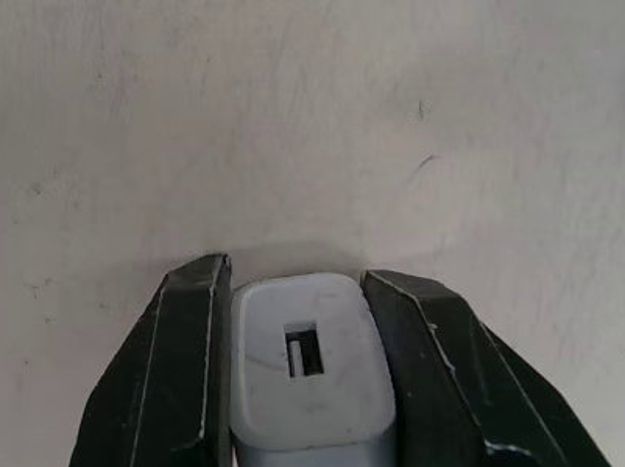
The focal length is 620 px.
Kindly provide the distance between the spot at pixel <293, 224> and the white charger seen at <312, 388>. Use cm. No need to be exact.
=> around 3 cm
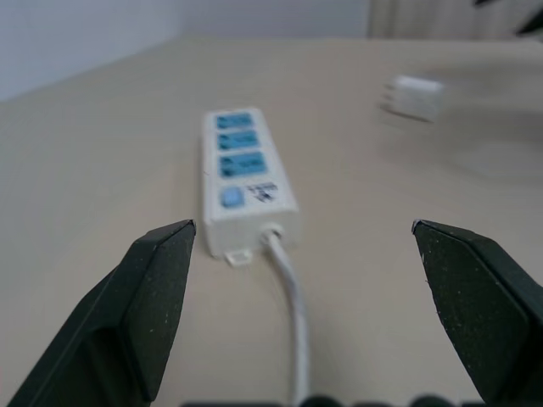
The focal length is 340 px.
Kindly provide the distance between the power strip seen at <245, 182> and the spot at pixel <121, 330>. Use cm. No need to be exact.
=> around 16 cm
